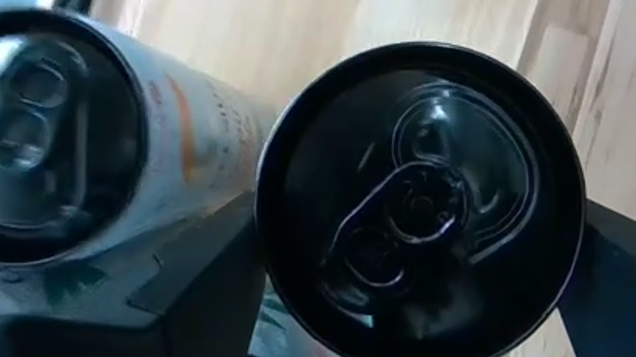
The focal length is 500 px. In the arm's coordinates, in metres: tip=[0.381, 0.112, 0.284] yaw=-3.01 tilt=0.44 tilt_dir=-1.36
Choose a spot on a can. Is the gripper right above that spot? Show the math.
Can: at (420, 206)
Where the gripper would land: (399, 215)
Offset right in the picture ≈ 0.003 m
Offset up in the picture ≈ 0.003 m
Picture right, in the arm's axes = (cos(yaw), sin(yaw)) = (cos(-3.01), sin(-3.01)) = (-0.991, -0.131)
Picture up, in the arm's axes = (-sin(yaw), cos(yaw)) = (0.131, -0.991)
Move = offset right × picture right + offset up × picture up = 0.003 × (-0.991, -0.131) + 0.003 × (0.131, -0.991) = (-0.003, -0.003) m
Target = tip + move = (0.381, 0.112) + (-0.003, -0.003) = (0.378, 0.109) m
Length of the move = √((-0.003)² + (-0.003)²) = 0.004 m
Lined up (within 0.02 m)? 0.004 < 0.02, so yes
